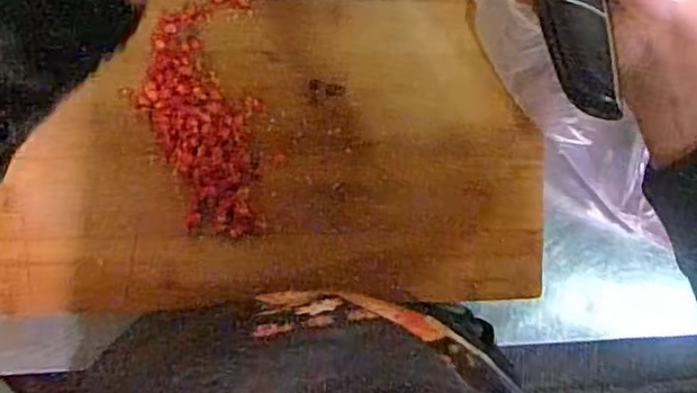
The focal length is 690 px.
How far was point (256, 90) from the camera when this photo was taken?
1.645 feet

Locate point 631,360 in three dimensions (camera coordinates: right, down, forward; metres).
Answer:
(0.210, 0.121, 0.523)

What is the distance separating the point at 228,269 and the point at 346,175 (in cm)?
11.0

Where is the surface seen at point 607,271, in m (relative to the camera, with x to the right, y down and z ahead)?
(0.207, 0.059, 0.556)

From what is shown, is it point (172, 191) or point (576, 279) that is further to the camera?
point (576, 279)

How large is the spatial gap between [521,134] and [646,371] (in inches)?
7.71

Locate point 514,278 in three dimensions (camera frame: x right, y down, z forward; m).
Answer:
(0.124, 0.061, 0.523)

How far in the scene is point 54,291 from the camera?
50.1cm

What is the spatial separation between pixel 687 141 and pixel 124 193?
14.41 inches

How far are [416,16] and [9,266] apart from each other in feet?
1.11

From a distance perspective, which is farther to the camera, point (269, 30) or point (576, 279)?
point (576, 279)

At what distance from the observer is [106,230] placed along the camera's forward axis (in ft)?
1.64

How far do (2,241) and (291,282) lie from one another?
0.20m

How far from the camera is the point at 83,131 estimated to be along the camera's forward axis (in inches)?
19.02

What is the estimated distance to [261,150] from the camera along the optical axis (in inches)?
19.89

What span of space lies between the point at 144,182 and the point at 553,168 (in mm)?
322

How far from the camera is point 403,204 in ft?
1.71

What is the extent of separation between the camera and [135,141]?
0.49 m

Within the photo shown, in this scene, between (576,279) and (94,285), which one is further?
(576,279)

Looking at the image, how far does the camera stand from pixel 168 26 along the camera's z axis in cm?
48.7

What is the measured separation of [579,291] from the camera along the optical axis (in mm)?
566
